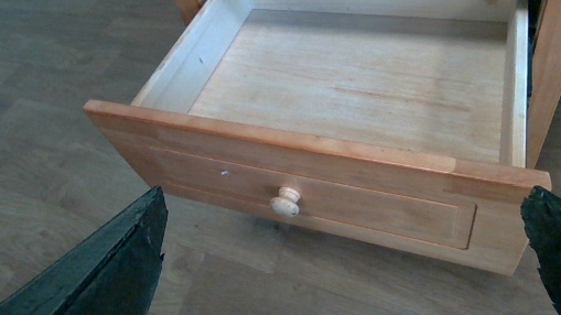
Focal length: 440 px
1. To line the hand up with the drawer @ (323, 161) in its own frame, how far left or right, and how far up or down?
7 mm right and 130 mm down
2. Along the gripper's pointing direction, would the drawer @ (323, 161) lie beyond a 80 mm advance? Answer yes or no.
Yes
